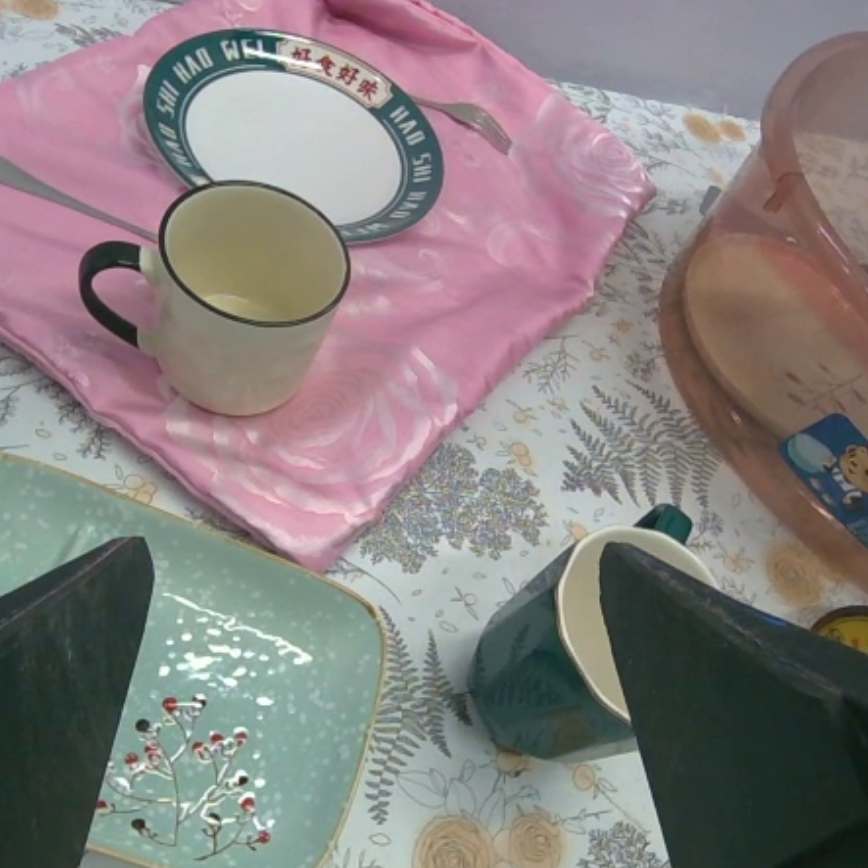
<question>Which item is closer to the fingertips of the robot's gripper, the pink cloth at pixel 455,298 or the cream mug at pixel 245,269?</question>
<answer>the cream mug</answer>
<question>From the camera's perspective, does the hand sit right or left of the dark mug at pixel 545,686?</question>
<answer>left</answer>
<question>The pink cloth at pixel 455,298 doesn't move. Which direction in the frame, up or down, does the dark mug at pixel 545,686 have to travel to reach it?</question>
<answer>up</answer>
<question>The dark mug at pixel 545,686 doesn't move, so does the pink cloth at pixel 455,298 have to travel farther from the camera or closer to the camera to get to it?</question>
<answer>closer</answer>
